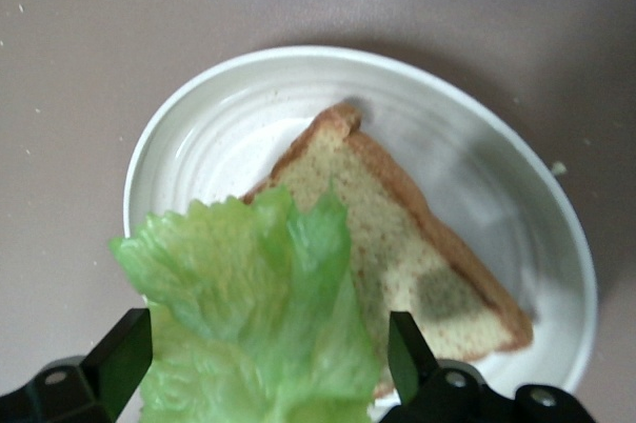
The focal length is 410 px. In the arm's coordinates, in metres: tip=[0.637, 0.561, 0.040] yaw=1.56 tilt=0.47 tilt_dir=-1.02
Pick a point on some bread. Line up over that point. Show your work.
Bread: pixel (412, 265)
Spot straight below the gripper: (274, 320)
Error right in the image: about 0.049 m
Error up in the image: about 0.025 m
Image right, in the arm's axes = (cos(yaw), sin(yaw)) = (cos(1.56), sin(1.56)) = (0.011, 1.000)
Image up, in the arm's axes = (-sin(yaw), cos(yaw)) = (-1.000, 0.011)
Move = error right * image right + error up * image up = 0.049 * (0.011, 1.000) + 0.025 * (-1.000, 0.011) = (-0.024, 0.049) m
Goal = tip + move = (0.637, 0.561) + (-0.024, 0.049) = (0.613, 0.610) m
Distance to move = sqrt((-0.024)^2 + 0.049^2) = 0.055 m
Lined up already (within 0.02 m)? 0.055 >= 0.02, so no
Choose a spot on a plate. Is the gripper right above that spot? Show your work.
Plate: pixel (216, 138)
Spot straight below the gripper: (274, 320)
Error right in the image: about -0.040 m
Error up in the image: about 0.065 m
Image right, in the arm's axes = (cos(yaw), sin(yaw)) = (cos(1.56), sin(1.56)) = (0.011, 1.000)
Image up, in the arm's axes = (-sin(yaw), cos(yaw)) = (-1.000, 0.011)
Move = error right * image right + error up * image up = -0.040 * (0.011, 1.000) + 0.065 * (-1.000, 0.011) = (-0.065, -0.039) m
Goal = tip + move = (0.637, 0.561) + (-0.065, -0.039) = (0.572, 0.522) m
Distance to move = sqrt((-0.065)^2 + (-0.039)^2) = 0.076 m
Lined up (within 0.02 m)? 0.076 >= 0.02, so no
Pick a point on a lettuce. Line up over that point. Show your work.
Lettuce: pixel (260, 338)
Spot straight below the gripper: (274, 320)
Error right in the image: about 0.006 m (as if seen from straight overhead; perspective puts the point's pixel left of the landing spot)
Error up in the image: about 0.012 m (as if seen from straight overhead; perspective puts the point's pixel below the landing spot)
Image right, in the arm's axes = (cos(yaw), sin(yaw)) = (cos(1.56), sin(1.56)) = (0.011, 1.000)
Image up, in the arm's axes = (-sin(yaw), cos(yaw)) = (-1.000, 0.011)
Move = error right * image right + error up * image up = 0.006 * (0.011, 1.000) + 0.012 * (-1.000, 0.011) = (-0.012, 0.006) m
Goal = tip + move = (0.637, 0.561) + (-0.012, 0.006) = (0.625, 0.567) m
Distance to move = sqrt((-0.012)^2 + 0.006^2) = 0.013 m
Lined up already (within 0.02 m)? 0.013 < 0.02, so yes
